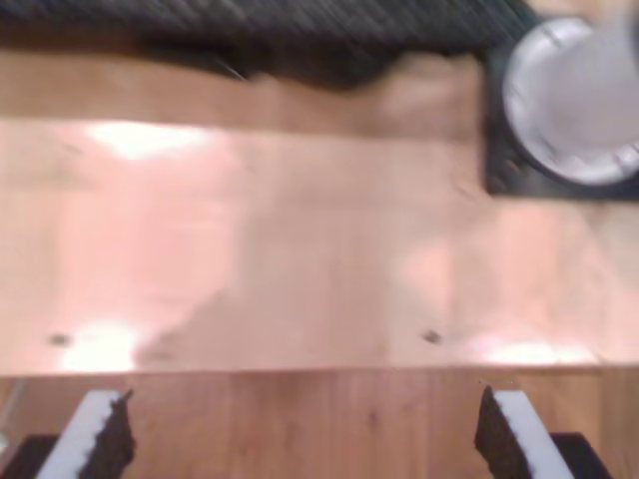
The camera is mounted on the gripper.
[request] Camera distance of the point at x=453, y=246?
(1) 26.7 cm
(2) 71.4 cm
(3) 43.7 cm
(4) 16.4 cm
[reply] (3)
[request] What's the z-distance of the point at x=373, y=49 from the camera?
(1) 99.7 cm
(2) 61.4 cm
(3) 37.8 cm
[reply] (3)
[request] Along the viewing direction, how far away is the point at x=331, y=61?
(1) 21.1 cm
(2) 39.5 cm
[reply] (2)
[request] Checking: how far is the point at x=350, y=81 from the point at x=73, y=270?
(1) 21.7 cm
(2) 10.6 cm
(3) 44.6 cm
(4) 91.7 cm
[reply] (1)
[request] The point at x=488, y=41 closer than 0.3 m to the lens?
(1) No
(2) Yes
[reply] (1)
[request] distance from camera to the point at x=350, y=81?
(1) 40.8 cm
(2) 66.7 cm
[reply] (1)
